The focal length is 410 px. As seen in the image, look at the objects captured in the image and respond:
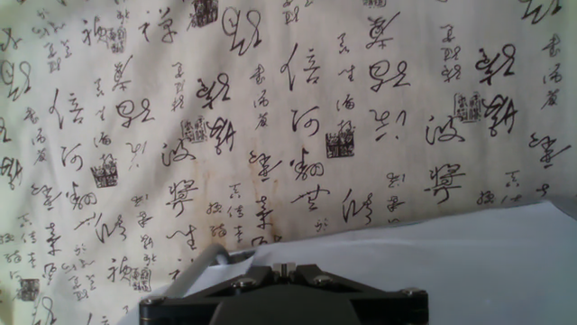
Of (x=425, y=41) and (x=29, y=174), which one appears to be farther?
(x=29, y=174)

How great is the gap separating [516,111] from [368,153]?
15.4 cm

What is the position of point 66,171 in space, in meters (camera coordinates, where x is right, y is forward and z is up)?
(-0.279, 0.509, -0.015)

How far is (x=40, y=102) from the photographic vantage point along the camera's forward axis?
499 millimetres

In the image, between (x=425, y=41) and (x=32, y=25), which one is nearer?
(x=425, y=41)

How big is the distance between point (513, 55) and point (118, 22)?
1.400ft

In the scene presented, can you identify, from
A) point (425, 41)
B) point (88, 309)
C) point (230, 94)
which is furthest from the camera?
point (88, 309)

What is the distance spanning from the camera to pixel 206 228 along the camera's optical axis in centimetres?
49.1

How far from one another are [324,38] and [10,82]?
1.266 feet

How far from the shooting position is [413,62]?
1.400 feet

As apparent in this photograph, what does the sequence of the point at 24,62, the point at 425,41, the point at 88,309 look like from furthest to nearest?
the point at 88,309 > the point at 24,62 > the point at 425,41

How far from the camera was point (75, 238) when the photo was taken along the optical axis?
52.1 centimetres

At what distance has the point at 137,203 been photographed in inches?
19.64

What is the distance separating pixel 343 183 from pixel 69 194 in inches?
13.46

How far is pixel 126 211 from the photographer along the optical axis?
50.3 centimetres

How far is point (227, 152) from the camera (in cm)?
47.4

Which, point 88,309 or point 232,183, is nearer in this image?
point 232,183

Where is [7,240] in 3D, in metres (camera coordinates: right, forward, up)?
(-0.372, 0.536, -0.107)

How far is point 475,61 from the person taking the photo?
1.371 ft

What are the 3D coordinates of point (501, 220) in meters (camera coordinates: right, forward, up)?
(0.198, 0.385, -0.058)

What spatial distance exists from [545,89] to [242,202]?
342mm

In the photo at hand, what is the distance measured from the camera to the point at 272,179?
0.470 metres
